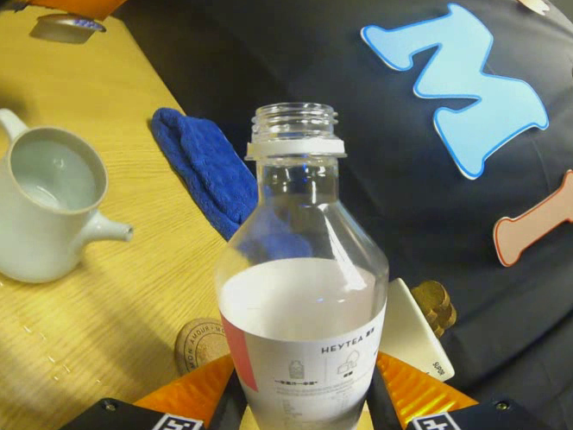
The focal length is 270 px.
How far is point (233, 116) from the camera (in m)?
0.39
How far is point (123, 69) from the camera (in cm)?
31.8
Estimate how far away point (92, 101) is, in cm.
21.7
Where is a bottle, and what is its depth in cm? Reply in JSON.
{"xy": [299, 277], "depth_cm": 7.8}
